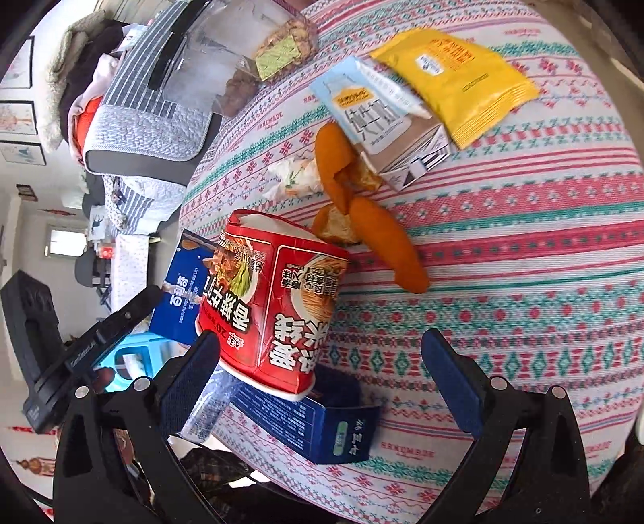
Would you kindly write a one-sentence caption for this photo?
A robot gripper reaches over a cluttered table covered with a festive patterned cloth.
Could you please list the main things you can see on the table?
Noodle cup, yellow packet, small carton, blue boxes, orange object, plastic containers
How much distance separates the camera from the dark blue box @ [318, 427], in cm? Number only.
13.2
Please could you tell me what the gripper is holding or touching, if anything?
Nothing in the open gripper nearest the camera
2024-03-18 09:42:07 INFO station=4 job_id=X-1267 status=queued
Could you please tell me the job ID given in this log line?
The job ID in the log line is X-1267.
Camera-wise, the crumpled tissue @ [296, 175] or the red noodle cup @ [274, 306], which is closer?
red noodle cup
